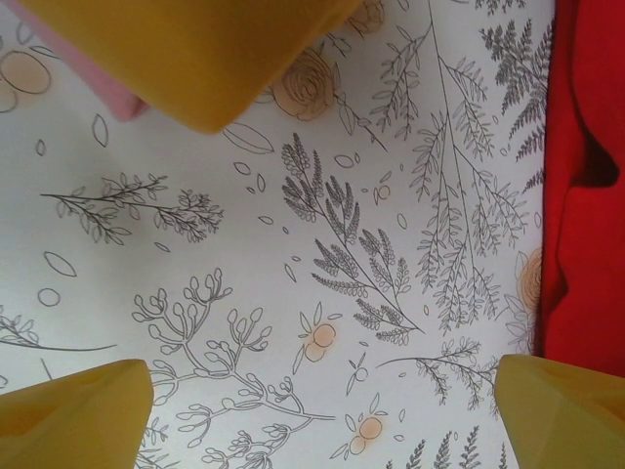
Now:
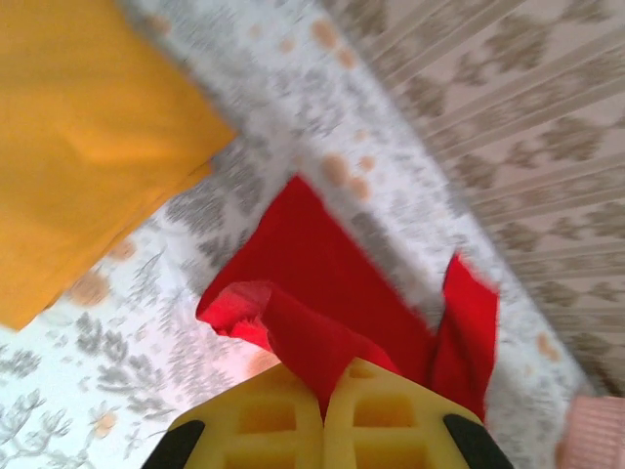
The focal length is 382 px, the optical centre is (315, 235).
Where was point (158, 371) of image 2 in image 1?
[401, 262]
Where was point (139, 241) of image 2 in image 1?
[391, 1]
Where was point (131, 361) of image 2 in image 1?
[364, 237]
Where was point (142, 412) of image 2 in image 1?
[373, 327]
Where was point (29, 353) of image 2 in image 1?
[205, 198]
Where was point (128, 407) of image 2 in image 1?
[354, 317]
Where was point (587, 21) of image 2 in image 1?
out of view
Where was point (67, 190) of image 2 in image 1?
out of view
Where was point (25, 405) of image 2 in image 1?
[202, 294]
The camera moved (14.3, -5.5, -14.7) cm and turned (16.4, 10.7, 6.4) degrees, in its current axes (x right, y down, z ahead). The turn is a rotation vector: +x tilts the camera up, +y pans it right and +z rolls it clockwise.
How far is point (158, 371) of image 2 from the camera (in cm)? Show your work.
Match in image 1: (401, 262)
Lens distortion: small
With the camera's turn undone = (401, 262) rotated by (-16.4, -10.7, -6.4) degrees = (340, 369)
Disparity in x = 340 - 158 = 182 px
Pixels from centre = 340 - 315 = 25 px
Depth = (focal length · move right - pixels from centre · move ahead) / disparity = (382 · 14.3 - 25 · (-14.7)) / 182 = (5462.6 - (-367.5)) / 182 = 5830.1 / 182 = 32.0 cm
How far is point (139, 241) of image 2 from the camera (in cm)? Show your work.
Match in image 1: (391, 1)
Lens distortion: small
With the camera's turn undone = (391, 1) rotated by (-16.4, -10.7, -6.4) degrees = (296, 132)
Disparity in x = 296 - 139 = 157 px
Pixels from centre = 296 - 315 = -19 px
Depth = (focal length · move right - pixels from centre · move ahead) / disparity = (382 · 14.3 - (-19) · (-14.7)) / 157 = (5462.6 - 279.3) / 157 = 5183.3 / 157 = 33.0 cm
